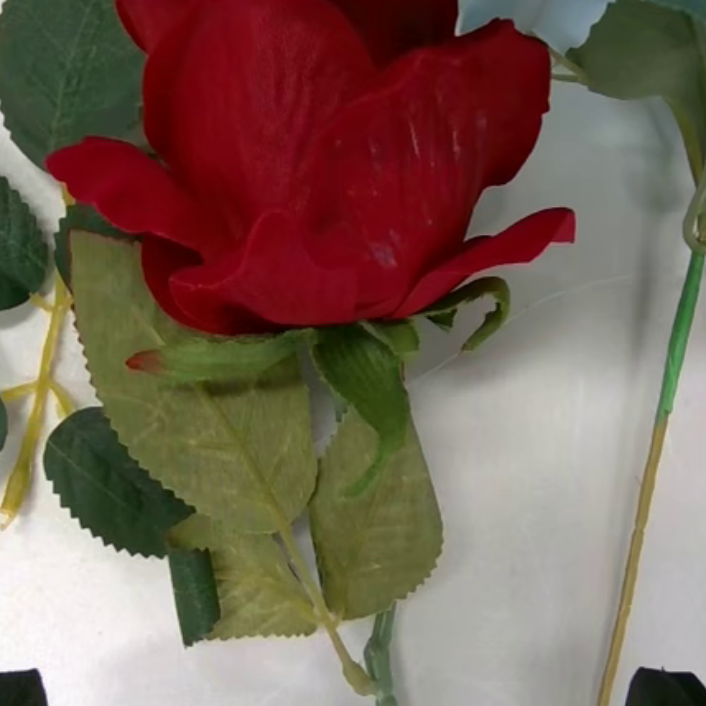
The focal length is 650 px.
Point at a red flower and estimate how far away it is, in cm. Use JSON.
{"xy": [292, 142], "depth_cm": 9.6}
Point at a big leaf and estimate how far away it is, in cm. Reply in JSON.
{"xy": [61, 58], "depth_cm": 14.2}
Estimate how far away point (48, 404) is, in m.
0.148
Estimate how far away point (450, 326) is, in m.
0.160
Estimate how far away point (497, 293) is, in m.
0.127
